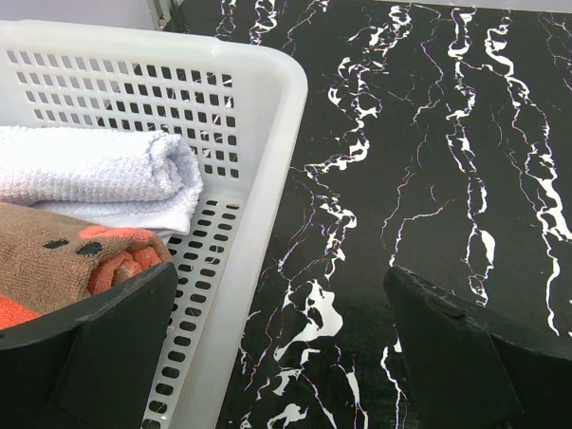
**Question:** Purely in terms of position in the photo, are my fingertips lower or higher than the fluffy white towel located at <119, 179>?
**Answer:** lower

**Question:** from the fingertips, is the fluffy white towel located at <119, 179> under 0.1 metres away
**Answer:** no

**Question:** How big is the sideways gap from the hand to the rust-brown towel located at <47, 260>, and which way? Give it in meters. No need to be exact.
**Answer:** left by 0.11

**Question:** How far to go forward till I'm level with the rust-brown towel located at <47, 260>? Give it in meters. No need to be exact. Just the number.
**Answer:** 0.02

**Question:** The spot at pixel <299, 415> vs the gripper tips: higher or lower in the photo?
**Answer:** lower

